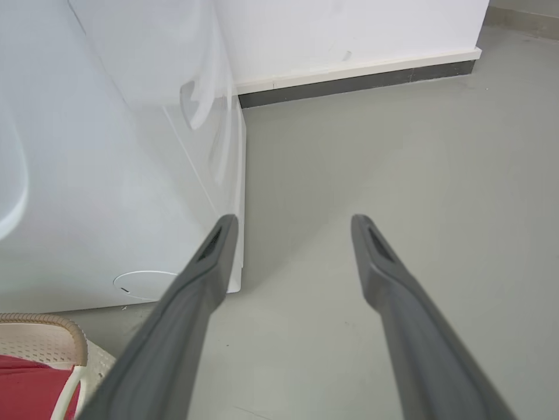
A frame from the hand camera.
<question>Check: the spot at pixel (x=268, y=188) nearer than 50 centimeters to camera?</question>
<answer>no</answer>
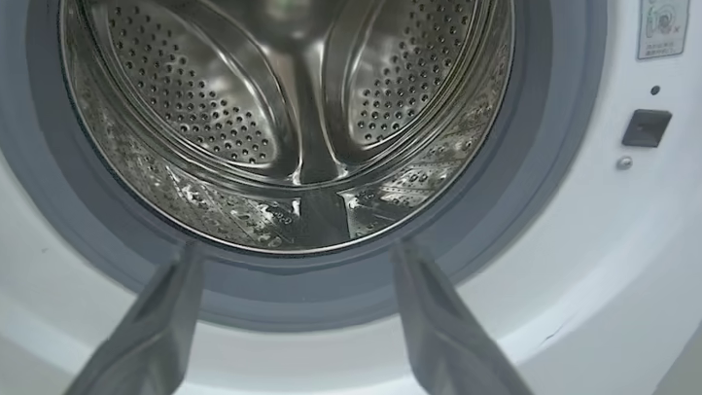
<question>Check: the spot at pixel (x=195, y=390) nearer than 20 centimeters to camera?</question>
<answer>no</answer>
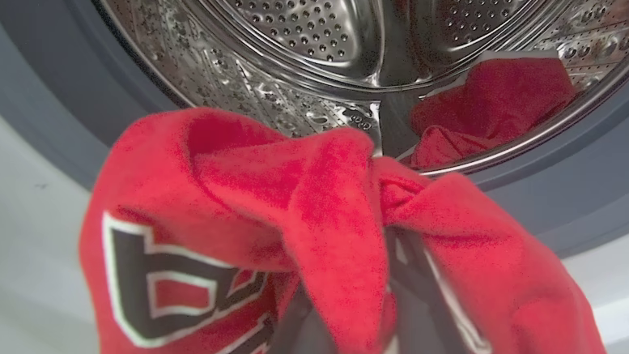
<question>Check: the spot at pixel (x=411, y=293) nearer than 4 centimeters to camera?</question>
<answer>no</answer>
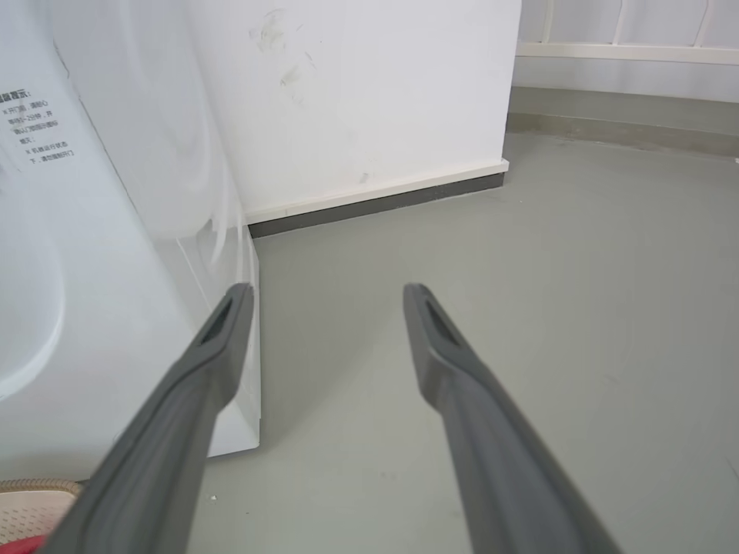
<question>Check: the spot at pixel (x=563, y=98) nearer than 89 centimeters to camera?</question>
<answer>no</answer>
